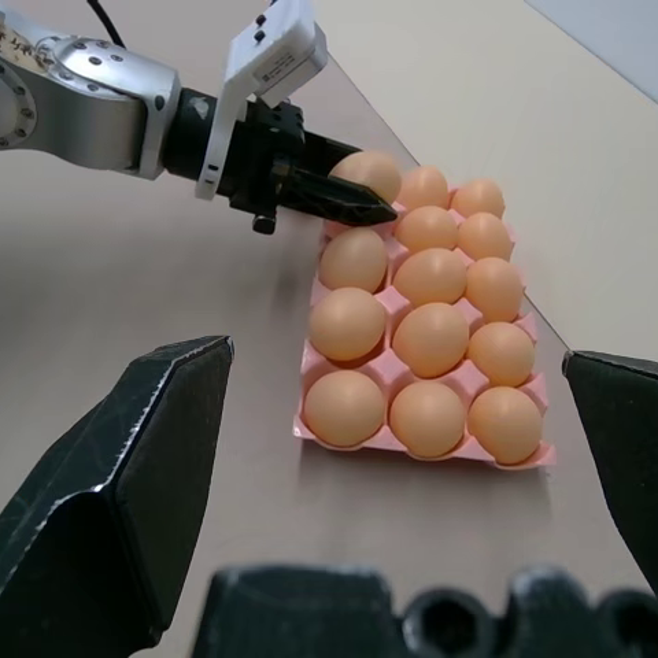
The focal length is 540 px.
Query: For a two-finger grasp, how wide is the pale tan egg seen at 344,405? [inches] Format: JSON
Result: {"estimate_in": 1.6}
Query: How far is the pale tan egg seen at 344,405 located from the pink egg carton seen at 380,363? [inches] Format: JSON
Result: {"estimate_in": 1.4}
